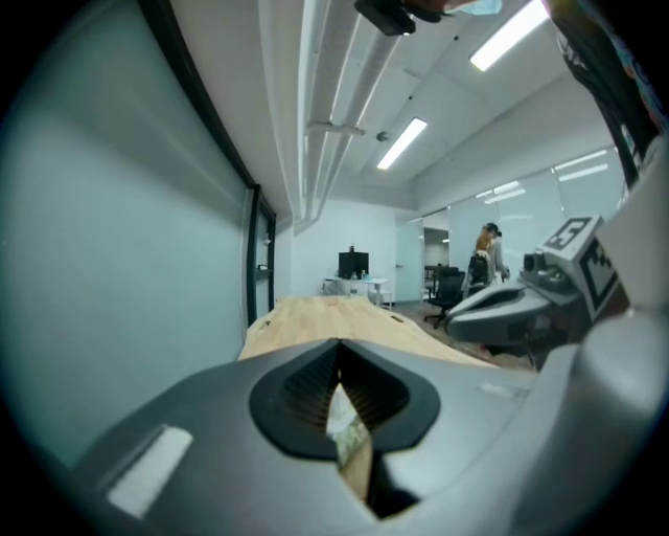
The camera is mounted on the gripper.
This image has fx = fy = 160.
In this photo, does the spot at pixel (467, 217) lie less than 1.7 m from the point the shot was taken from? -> No
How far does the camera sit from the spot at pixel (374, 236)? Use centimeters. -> 387.1 cm
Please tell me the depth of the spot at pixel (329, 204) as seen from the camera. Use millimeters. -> 3681 mm
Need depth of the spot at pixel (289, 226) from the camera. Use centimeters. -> 239.9 cm
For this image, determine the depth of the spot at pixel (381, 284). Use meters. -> 2.674 m
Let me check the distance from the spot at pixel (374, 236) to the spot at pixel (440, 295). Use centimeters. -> 205.1 cm
